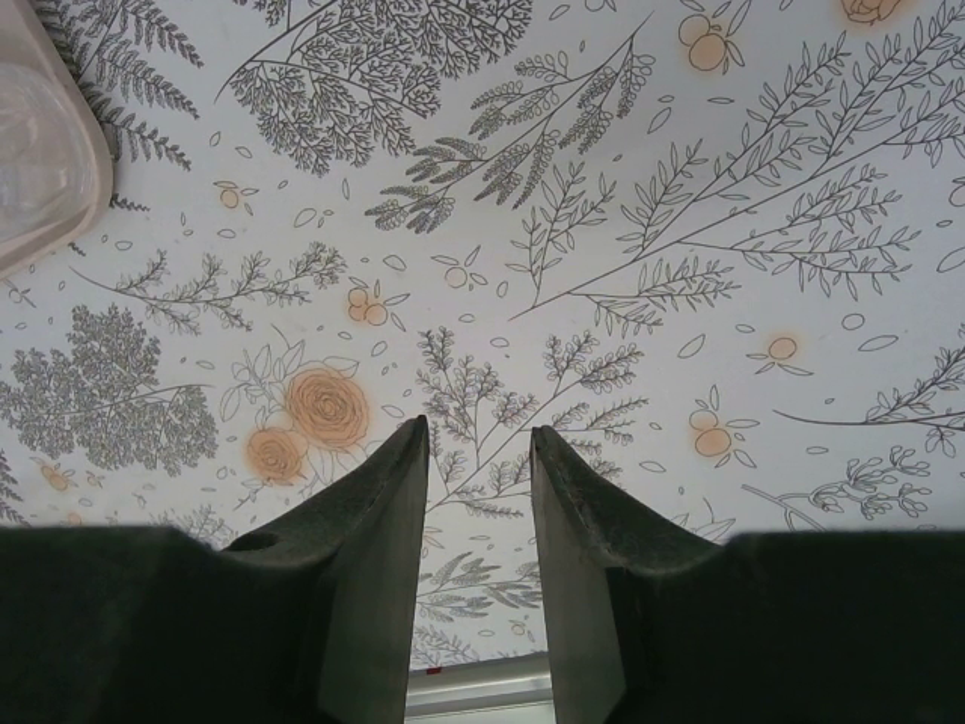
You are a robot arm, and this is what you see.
**Question:** How long is a straight line from the fingertips to the pale pink tray at (24, 44)? Report lengths in meters. Round it. Tell me briefly.
**Answer:** 0.22 meters.

